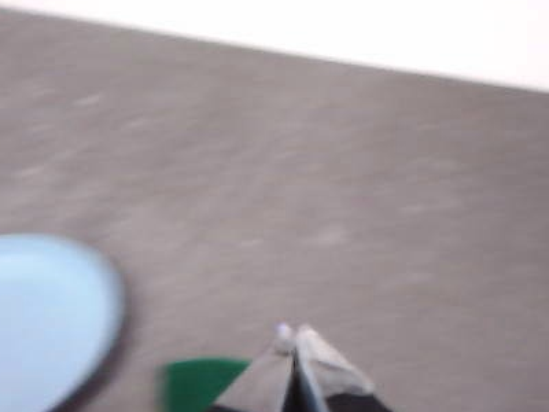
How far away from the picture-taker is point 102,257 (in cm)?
54.6

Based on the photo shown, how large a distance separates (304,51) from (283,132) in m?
0.195

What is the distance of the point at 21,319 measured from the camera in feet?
1.592

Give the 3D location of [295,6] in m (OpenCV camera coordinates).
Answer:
(0.028, -0.257, 0.806)

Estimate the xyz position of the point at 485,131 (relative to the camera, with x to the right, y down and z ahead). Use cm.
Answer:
(23.8, -8.4, 69.4)

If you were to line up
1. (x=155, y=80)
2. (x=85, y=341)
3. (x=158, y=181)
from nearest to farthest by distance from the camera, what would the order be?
(x=85, y=341) → (x=158, y=181) → (x=155, y=80)

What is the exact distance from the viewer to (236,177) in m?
0.632

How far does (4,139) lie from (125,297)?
0.286 m

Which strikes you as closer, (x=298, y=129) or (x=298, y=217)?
(x=298, y=217)

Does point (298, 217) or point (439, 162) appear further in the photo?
point (439, 162)

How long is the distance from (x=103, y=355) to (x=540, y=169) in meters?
0.463

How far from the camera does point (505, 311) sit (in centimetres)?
48.9

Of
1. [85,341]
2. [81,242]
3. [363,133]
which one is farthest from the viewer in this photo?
[363,133]

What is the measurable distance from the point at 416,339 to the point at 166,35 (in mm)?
607

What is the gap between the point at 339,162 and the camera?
0.650 metres

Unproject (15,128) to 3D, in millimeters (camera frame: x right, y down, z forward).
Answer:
(-287, -86, 704)

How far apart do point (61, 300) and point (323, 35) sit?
0.496 metres

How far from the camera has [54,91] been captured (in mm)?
767

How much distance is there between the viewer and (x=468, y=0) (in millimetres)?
729

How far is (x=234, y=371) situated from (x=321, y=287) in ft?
0.425

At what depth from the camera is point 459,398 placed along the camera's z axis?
0.429 meters

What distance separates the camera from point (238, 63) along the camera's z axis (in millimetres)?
825
